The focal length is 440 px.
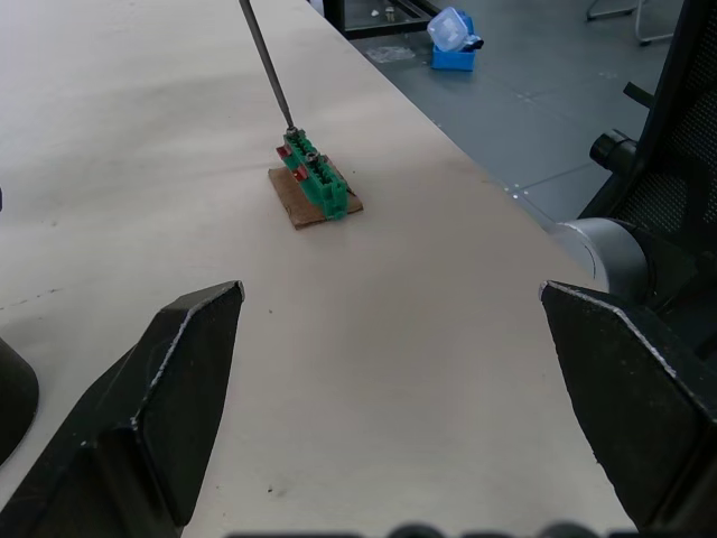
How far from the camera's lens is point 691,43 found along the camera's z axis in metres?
0.36

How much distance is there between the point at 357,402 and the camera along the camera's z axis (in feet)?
0.41

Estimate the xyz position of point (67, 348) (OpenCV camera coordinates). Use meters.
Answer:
(-0.095, 0.026, 0.143)

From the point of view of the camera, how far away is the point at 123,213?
18.7cm

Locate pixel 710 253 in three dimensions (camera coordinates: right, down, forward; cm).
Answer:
(20.7, -0.8, 25.6)

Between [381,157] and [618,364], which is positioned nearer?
[618,364]

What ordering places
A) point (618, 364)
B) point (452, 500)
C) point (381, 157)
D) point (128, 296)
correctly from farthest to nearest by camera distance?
point (381, 157)
point (128, 296)
point (452, 500)
point (618, 364)

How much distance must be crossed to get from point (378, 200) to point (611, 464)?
0.13 m

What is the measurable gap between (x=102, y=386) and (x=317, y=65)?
25.9 centimetres

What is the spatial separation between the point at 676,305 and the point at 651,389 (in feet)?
0.81

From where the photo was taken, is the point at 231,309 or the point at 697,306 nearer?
the point at 231,309

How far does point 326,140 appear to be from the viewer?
0.717 ft

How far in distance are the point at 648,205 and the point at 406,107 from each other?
1.196ft

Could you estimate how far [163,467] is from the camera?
0.201 ft

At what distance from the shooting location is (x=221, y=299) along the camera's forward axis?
8.6 cm

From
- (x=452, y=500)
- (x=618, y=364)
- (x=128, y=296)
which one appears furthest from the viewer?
(x=128, y=296)

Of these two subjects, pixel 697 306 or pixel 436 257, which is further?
pixel 697 306

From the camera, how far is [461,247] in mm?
166

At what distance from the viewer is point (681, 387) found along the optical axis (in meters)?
0.06

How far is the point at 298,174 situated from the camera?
7.18 inches

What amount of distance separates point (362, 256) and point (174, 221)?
0.08 m

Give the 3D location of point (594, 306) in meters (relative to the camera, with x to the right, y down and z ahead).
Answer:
(0.042, 0.007, 0.079)

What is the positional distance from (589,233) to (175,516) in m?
0.31
